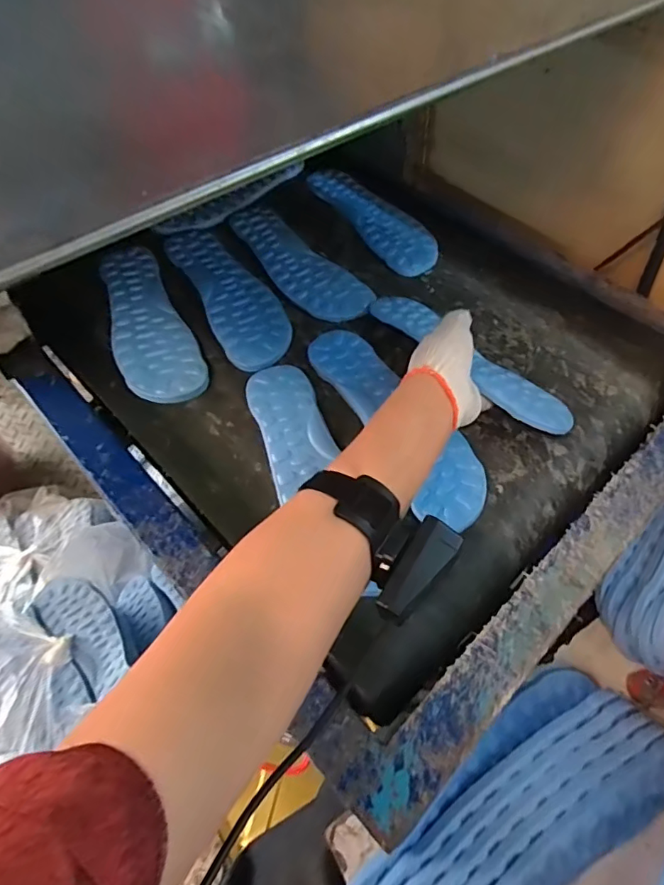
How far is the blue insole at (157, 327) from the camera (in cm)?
59.7
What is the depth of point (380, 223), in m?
0.717
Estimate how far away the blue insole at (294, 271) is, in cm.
65.9
